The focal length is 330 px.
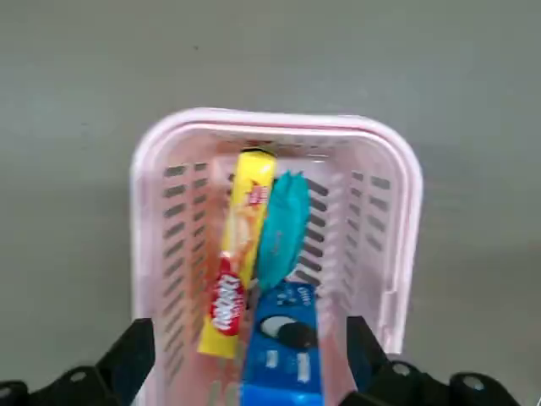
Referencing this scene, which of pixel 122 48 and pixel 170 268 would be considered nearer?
pixel 170 268

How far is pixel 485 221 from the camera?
37.3 centimetres

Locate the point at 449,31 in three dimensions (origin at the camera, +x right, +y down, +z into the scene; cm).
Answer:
(18.7, -18.2, 34.1)

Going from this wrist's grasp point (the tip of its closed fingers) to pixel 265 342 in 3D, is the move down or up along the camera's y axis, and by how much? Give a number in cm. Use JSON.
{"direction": "down", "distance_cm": 6.0}

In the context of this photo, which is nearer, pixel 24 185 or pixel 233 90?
pixel 233 90

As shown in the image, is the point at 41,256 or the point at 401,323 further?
the point at 41,256

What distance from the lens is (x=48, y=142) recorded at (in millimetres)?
377

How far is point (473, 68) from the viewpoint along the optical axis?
1.137 feet

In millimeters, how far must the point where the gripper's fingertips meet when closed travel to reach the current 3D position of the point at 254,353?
119

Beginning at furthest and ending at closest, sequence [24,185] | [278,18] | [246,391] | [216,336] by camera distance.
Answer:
[24,185]
[278,18]
[216,336]
[246,391]

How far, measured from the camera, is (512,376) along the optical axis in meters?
0.403

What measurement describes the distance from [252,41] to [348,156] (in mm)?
162

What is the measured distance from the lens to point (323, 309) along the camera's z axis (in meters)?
0.397

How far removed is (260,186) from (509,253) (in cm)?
31.1

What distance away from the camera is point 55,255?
0.400m

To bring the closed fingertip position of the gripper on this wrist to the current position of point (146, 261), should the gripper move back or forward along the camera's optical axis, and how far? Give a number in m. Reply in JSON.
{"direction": "forward", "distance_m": 0.083}

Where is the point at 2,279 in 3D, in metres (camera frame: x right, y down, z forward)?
(-0.338, 0.094, 0.407)

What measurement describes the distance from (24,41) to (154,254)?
1.007 ft

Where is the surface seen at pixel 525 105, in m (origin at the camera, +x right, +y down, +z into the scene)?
(0.274, -0.107, 0.351)

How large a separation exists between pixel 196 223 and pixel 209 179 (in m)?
0.058

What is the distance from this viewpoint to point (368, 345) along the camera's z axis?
4.43 inches

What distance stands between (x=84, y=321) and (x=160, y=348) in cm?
21.3

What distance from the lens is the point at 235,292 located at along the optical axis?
11.66 inches

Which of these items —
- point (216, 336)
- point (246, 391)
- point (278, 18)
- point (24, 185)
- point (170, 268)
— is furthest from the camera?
point (24, 185)

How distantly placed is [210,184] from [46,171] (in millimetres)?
199

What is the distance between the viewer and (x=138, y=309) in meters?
0.241

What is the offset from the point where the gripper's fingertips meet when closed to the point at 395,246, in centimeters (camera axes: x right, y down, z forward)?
(9.7, -2.4, 7.9)
